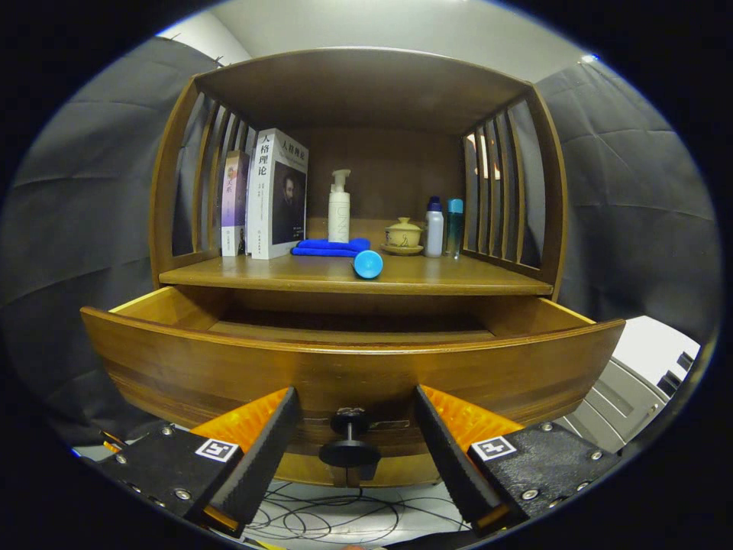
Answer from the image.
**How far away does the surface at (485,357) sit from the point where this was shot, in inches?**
5.3 inches.

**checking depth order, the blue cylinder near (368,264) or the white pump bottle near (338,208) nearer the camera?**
The blue cylinder.

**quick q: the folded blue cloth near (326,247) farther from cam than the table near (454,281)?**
Yes.

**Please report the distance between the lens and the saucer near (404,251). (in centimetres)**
49.1 centimetres.

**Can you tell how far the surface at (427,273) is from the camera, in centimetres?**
32.8 centimetres.

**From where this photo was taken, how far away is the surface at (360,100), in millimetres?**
392 millimetres.

